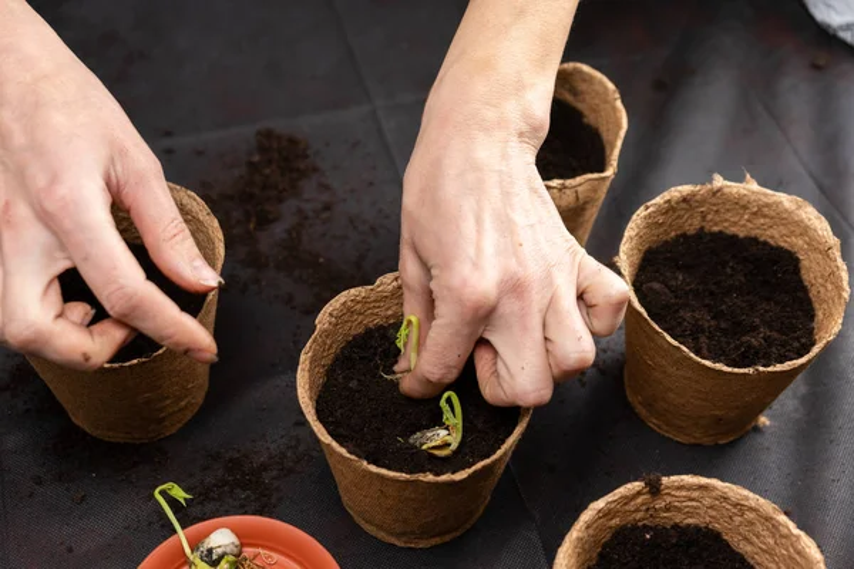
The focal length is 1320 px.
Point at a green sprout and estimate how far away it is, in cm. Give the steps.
Pixel: (165, 507)
Opposite edges: (167, 482), (191, 559)
Size in pixels = √((191 − 167)² + (559 − 482)²) = 81 px
Actual size ≈ 3.0 cm
Depth = focal length × actual size ÷ size in pixels = 1320 × 3.0 ÷ 81 = 48.9 cm
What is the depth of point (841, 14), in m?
0.685
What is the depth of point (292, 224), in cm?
60.9
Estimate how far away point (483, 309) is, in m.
0.432
